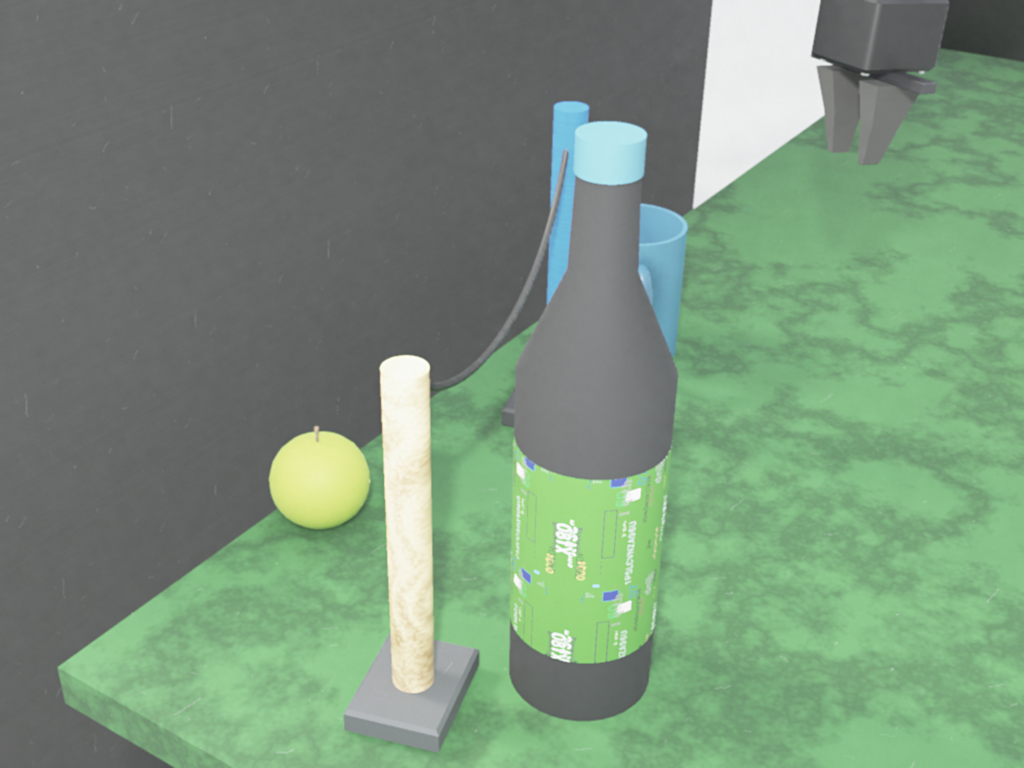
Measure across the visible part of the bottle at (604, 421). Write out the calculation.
True size ≈ 7.3 cm
Edges: (514, 419), (673, 423)
Size in the image = √((673 - 514)² + (423 - 419)²) = 159 px
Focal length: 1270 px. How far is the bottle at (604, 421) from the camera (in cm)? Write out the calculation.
Depth = focal length · true size / size in the image = 1270 · 7.3 / 159 = 58.3 cm
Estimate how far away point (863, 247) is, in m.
1.181
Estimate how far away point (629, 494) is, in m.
0.585
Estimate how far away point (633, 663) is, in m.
0.645
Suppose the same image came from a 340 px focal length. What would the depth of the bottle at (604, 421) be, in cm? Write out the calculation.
Depth = focal length · true size / size in the image = 340 · 7.3 / 159 = 15.6 cm
